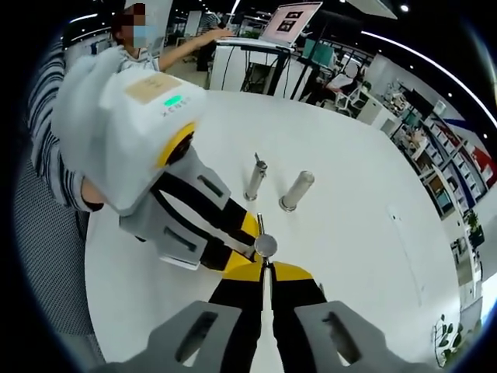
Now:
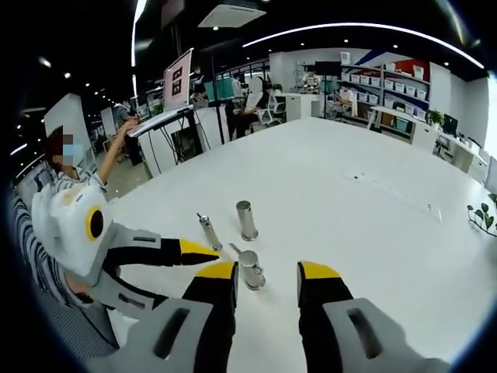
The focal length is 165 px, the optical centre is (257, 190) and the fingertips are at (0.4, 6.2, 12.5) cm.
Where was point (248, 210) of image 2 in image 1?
[308, 185]
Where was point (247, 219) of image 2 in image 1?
[299, 191]
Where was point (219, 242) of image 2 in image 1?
[255, 193]
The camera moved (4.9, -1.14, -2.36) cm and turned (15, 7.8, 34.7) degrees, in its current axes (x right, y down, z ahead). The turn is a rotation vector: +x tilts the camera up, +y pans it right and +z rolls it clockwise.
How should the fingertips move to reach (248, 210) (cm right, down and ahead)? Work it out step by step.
In image 1: (308, 185)
Lens distortion: small
Corrected for the turn = (308, 185) rotated by (-15, -7.8, -34.7) degrees = (287, 204)
Shift in x = 287 - 248 = 39 px
Pixels from centre = 287 - 257 = 30 px
Depth = (focal length * move right - pixels from centre * move ahead) / shift = (165 * 4.9 - 30 * (-2.36)) / 39 = (808.5 - (-70.8)) / 39 = 879.3 / 39 = 22.5 cm
Right of the camera ≈ -1.3 cm
Down from the camera ≈ 2.9 cm
From the fingertips = (right, down, depth) - fingertips = (-1.3, 2.9, 22.5) - (0.4, 6.2, 12.5) = (-1.7, -3.3, 10.0) cm
Between the fingers? no
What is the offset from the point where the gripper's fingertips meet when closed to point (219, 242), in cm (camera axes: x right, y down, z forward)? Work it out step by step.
In image 1: (255, 193)
Lens distortion: too large to triangulate
Depth ≈ 23.4 cm
Right of the camera ≈ -5.8 cm
Down from the camera ≈ 7.9 cm
From the fingertips = (right, down, depth) - fingertips = (-5.8, 7.9, 23.4) - (0.4, 6.2, 12.5) = (-6.2, 1.7, 10.9) cm
Between the fingers? no
